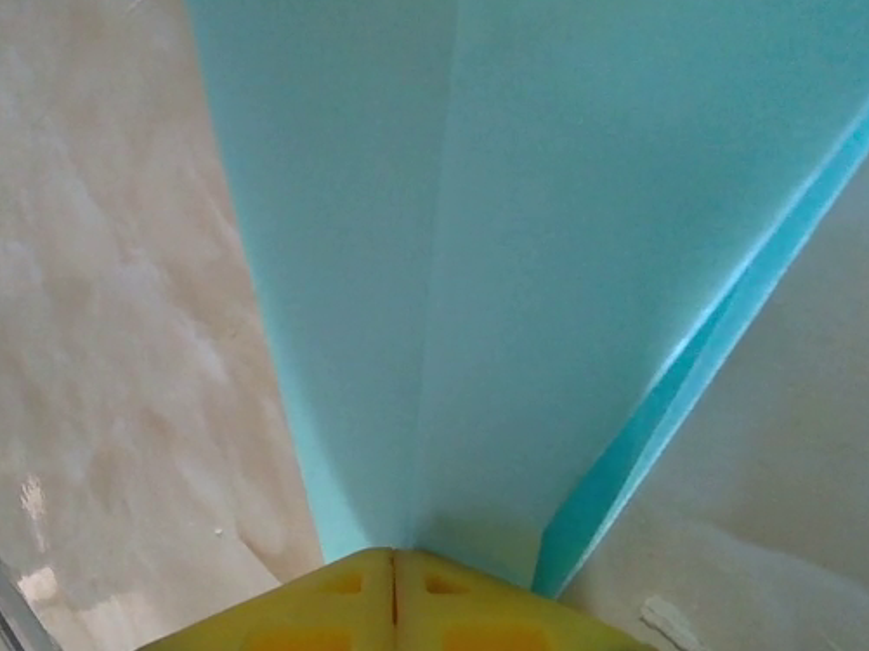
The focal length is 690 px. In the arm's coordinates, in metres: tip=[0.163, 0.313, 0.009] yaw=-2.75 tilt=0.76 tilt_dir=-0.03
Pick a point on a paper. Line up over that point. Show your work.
Paper: at (528, 217)
Spot straight below the gripper: (403, 580)
Error right in the picture ≈ 0.018 m
Error up in the picture ≈ 0.050 m
Picture right, in the arm's axes = (cos(yaw), sin(yaw)) = (cos(-2.75), sin(-2.75)) = (-0.924, -0.382)
Picture up, in the arm's axes = (-sin(yaw), cos(yaw)) = (0.382, -0.924)
Move = error right · picture right + error up · picture up = 0.018 · (-0.924, -0.382) + 0.050 · (0.382, -0.924) = (0.002, -0.053) m
New position = tip + move = (0.163, 0.313) + (0.002, -0.053) = (0.165, 0.260) m
Length of the move = √(0.002² + (-0.053)²) = 0.053 m
Lined up to begin with (within 0.02 m)? 0.053 ≥ 0.02, so no
